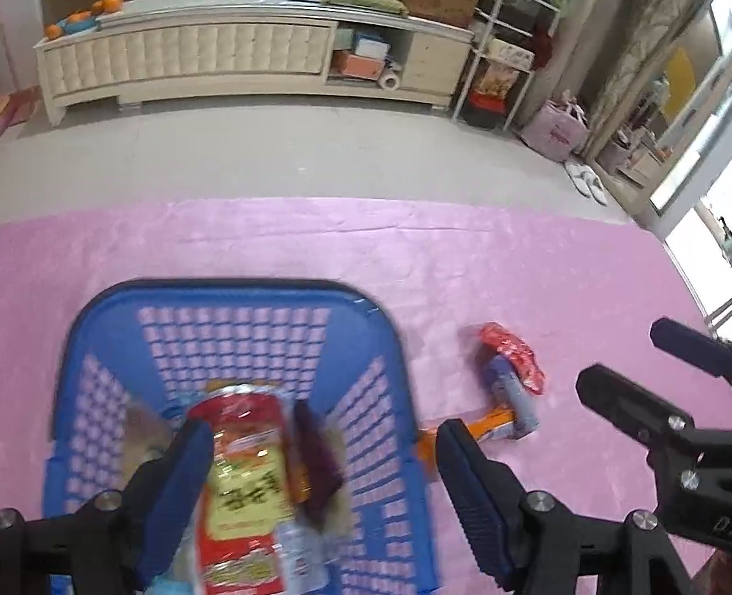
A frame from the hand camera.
Distance of pixel column 369, row 129 from the lens? A rough figure will do. Use a full sentence. Pixel column 369, row 129 appears at a camera distance of 55 inches.
Find the distance between pixel column 629, row 463 and the camera. A rough figure will do. Use a full sentence. The z-distance from the camera to pixel column 629, row 463 is 13 inches.
If you measured from the camera, how much farther would pixel column 619, row 208 be than pixel column 308, row 482? A rough figure will do. Use a full sentence. The additional distance from the camera to pixel column 619, row 208, beyond pixel column 308, row 482, is 57 inches.
depth of pixel column 57, row 44
A rough figure will do. Use a full sentence. The z-distance from the camera to pixel column 57, row 44 is 32 inches.
How far away does pixel column 454, row 196 sit from the point where this was shot? A rough figure will do. Use a full sentence. The distance from the camera to pixel column 454, row 196 is 50 inches.
How far is pixel column 520, row 511 from where the picture was taken? A rough figure will do. Use a full sentence. The depth of pixel column 520, row 511 is 3 inches.
